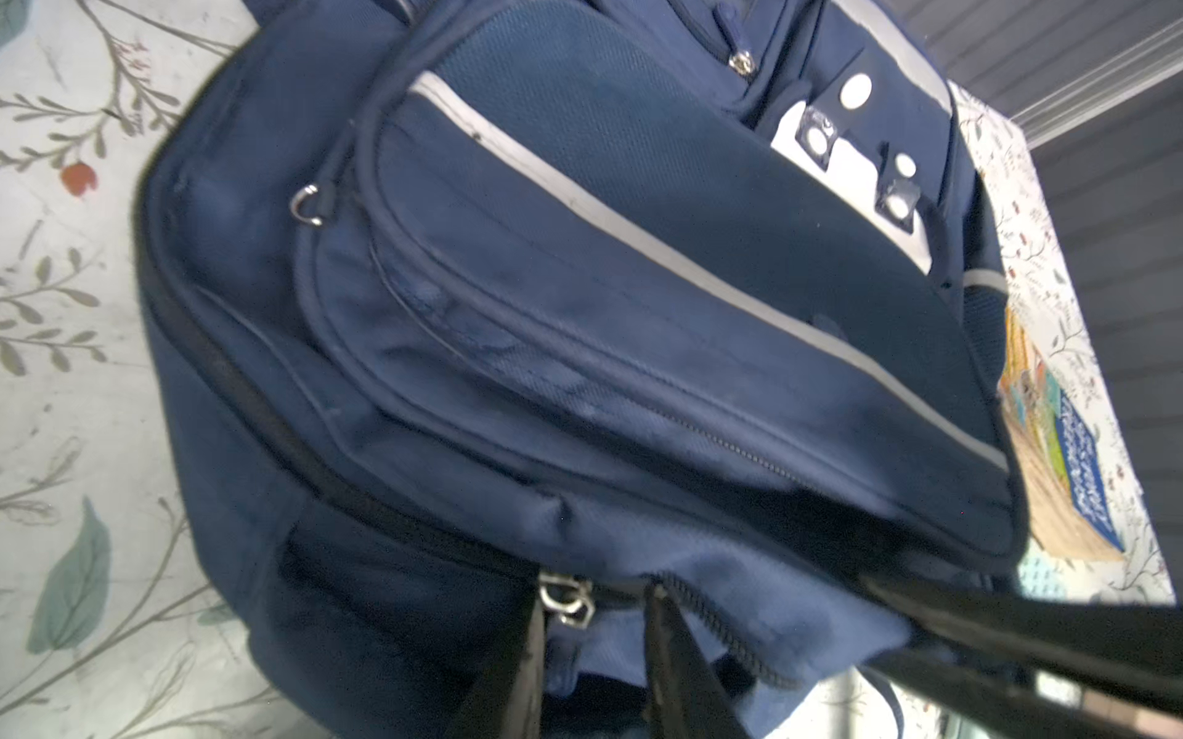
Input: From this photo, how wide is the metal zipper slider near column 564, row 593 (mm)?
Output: 12 mm
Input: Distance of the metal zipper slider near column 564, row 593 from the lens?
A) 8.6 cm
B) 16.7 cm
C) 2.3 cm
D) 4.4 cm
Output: A
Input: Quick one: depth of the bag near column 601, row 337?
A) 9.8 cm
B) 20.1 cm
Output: A
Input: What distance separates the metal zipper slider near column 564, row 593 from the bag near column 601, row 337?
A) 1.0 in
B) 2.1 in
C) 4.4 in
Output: B
